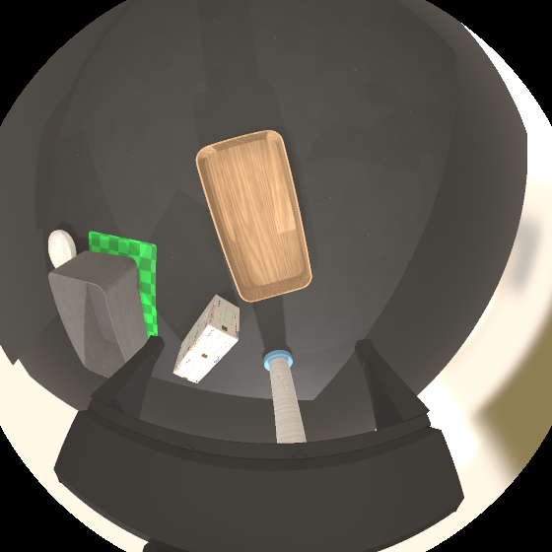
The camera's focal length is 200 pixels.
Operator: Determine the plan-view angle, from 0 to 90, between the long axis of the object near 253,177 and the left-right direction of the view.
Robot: 77°.
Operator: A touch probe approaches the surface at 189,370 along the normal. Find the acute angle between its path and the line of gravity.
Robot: 0°.
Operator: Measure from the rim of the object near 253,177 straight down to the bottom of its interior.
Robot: 5.5 cm.
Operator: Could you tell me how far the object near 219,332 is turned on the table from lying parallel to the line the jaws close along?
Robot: 51°.
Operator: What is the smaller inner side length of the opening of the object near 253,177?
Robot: 14.8 cm.
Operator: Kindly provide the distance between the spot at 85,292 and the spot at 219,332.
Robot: 44.5 cm.
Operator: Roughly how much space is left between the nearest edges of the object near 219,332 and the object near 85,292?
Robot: 11.5 cm.
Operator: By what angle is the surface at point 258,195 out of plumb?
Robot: 90°.
